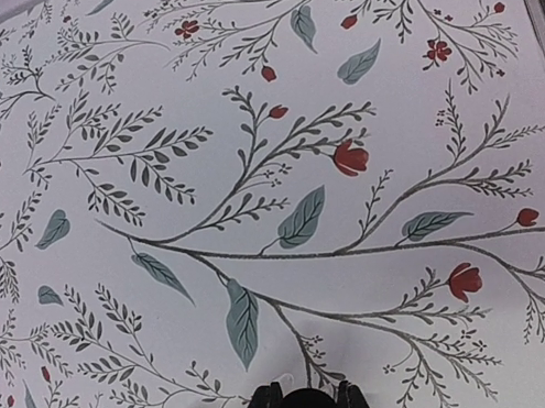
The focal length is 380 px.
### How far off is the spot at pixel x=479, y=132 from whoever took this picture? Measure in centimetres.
15.3 centimetres

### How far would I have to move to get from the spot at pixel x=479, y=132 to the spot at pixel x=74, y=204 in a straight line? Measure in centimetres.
21.8 centimetres

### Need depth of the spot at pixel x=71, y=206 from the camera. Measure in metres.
0.199 metres

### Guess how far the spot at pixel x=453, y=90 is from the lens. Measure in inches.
6.3 inches

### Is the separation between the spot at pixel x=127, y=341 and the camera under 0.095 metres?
no

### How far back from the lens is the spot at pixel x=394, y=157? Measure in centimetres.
16.0 centimetres

